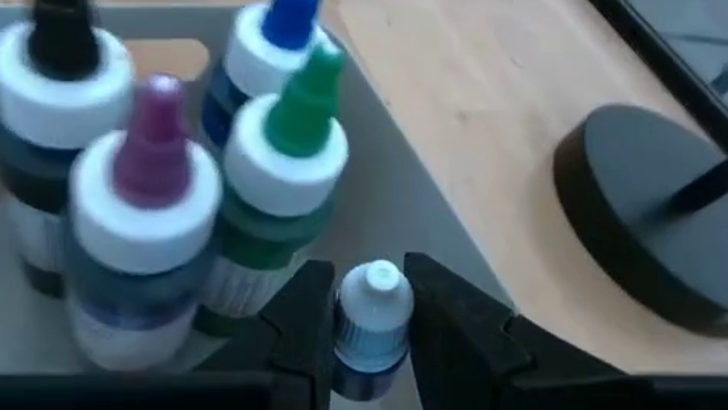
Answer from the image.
The camera depth at point [329, 57] is 3.8 inches.
The direct distance between point [112, 91] and point [433, 364] works out to 3.3 inches.
The z-distance from the camera to point [112, 91] is 4.0 inches.
